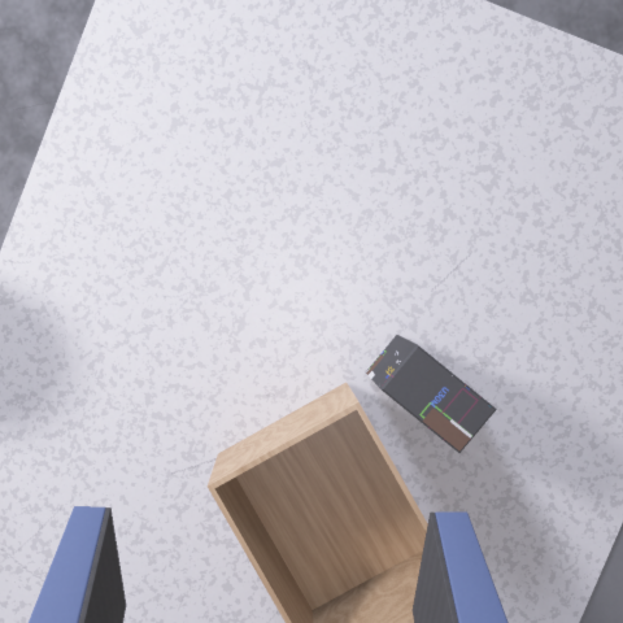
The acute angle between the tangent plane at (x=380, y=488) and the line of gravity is 90°.
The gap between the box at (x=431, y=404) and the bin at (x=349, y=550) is 0.009 meters.
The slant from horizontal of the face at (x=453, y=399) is 0°.
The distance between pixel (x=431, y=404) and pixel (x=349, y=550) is 0.092 meters.
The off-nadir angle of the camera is 4°.
